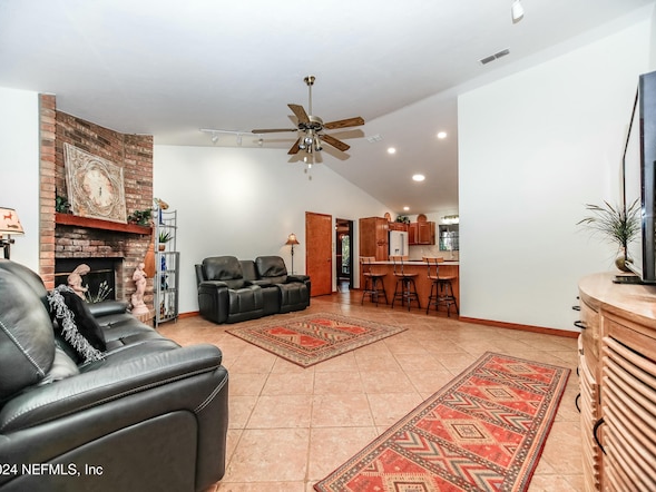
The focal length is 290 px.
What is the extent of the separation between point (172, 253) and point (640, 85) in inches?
207

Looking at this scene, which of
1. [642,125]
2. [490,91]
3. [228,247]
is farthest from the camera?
[228,247]

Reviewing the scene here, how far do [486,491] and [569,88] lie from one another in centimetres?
427

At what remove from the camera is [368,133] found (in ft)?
18.1

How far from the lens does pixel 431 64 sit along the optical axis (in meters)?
3.29

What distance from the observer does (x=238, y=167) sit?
5.75m

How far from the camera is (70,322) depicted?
162 cm

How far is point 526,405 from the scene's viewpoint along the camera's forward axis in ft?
6.49

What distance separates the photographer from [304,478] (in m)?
1.39

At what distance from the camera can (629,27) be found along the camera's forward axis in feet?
9.95

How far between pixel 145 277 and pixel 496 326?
5.08 metres

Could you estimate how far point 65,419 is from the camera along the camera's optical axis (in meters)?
0.92

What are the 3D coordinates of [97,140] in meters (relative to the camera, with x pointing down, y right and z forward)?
(-1.47, -3.23, 4.09)

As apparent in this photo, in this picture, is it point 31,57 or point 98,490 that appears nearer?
point 98,490

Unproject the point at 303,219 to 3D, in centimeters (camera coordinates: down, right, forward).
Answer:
(-62, -58, 687)

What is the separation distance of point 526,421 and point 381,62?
11.4 feet

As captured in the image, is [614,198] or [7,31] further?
[614,198]

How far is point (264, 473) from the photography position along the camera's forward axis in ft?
4.67

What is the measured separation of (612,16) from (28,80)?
5.88m

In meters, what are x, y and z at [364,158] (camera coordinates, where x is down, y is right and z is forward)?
(-2.01, 0.85, 6.63)

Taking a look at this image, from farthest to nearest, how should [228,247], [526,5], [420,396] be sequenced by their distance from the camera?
1. [228,247]
2. [526,5]
3. [420,396]

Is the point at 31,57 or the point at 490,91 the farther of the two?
the point at 490,91

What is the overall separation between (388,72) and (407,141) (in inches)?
93.7
